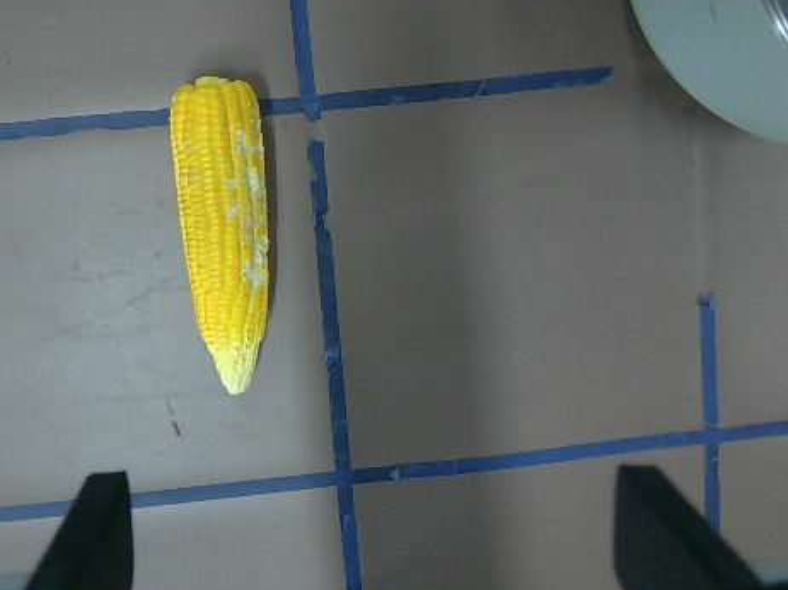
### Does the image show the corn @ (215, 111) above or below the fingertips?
above

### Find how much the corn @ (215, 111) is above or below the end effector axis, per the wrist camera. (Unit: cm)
7.9 up

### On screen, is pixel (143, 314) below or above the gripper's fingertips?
above

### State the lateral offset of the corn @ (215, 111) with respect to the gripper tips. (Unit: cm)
6.2 to the left

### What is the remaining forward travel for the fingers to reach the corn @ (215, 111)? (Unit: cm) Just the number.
28.6

